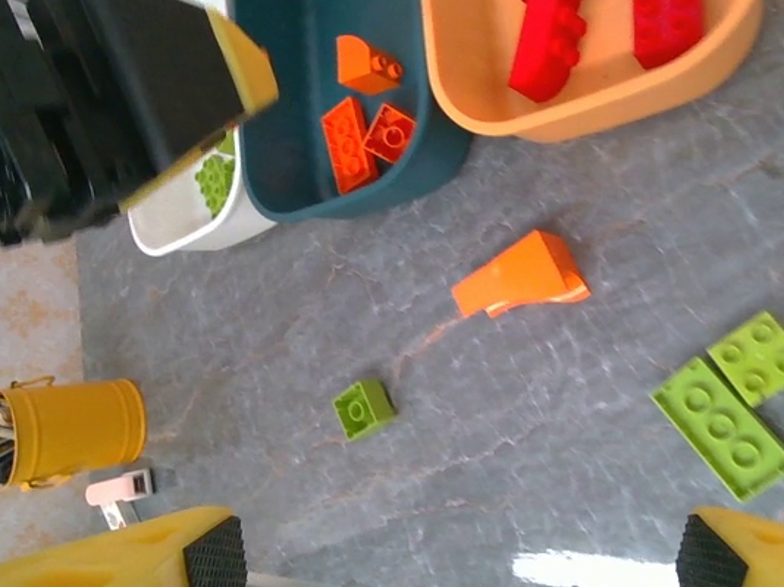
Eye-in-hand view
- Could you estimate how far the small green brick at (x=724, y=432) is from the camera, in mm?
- approximately 272 mm
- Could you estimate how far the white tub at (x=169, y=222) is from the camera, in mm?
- approximately 510 mm
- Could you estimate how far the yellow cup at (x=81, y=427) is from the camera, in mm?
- approximately 546 mm
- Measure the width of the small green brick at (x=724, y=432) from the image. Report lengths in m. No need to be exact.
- approximately 0.03 m
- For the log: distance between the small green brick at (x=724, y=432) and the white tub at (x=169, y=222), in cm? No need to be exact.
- approximately 47 cm
